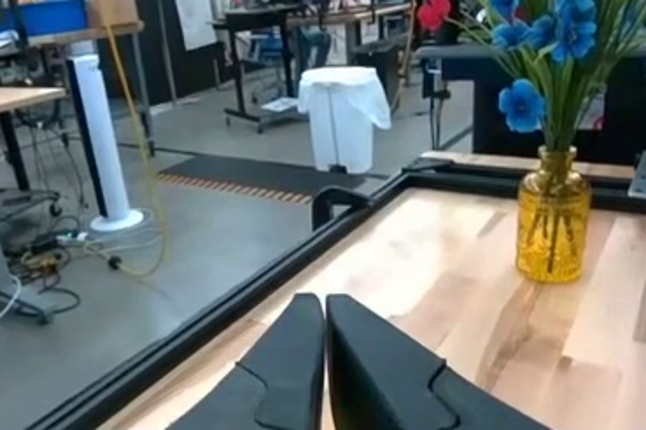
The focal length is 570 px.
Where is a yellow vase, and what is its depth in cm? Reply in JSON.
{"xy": [554, 194], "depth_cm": 53.2}
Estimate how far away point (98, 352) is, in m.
2.040
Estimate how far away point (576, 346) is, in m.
0.456
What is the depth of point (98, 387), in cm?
44.8
